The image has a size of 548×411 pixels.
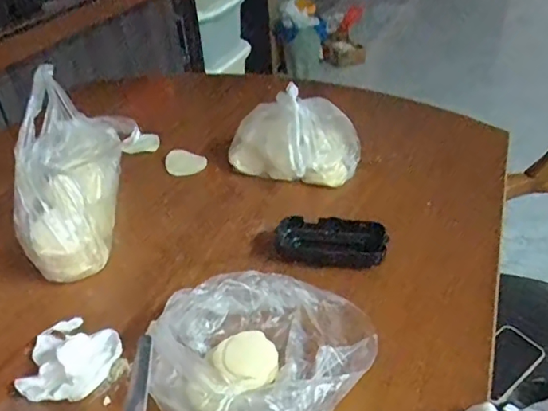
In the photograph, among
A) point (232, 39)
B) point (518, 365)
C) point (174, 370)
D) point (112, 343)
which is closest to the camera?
point (174, 370)

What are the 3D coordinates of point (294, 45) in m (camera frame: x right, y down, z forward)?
(0.111, -0.869, 2.819)

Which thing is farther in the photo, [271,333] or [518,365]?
[518,365]

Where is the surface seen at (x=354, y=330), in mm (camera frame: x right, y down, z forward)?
(69, 106, 441)

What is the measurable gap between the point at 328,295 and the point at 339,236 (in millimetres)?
82

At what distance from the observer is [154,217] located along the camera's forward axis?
60.1cm

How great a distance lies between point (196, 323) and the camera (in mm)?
449

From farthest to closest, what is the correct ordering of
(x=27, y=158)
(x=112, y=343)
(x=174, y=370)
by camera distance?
(x=27, y=158), (x=112, y=343), (x=174, y=370)

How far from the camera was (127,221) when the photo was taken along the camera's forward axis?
0.603m

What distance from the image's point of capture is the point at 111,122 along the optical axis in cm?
63.1

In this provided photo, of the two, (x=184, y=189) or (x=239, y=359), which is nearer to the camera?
(x=239, y=359)

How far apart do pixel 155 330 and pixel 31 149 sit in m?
0.222

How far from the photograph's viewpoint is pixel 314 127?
0.623 metres

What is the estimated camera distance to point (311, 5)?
2.574 meters

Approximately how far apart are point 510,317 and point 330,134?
604mm

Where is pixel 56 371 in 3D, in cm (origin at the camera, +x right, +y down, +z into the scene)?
(-17.2, 13.1, 40.9)

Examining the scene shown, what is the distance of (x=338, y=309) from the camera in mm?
462

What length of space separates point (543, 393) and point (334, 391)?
62.3 cm

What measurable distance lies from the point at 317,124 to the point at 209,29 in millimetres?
1495

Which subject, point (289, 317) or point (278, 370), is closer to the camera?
point (278, 370)

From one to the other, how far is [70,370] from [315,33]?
99.98 inches

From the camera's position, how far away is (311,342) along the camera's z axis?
43.8 centimetres

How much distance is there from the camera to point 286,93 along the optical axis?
2.052 feet
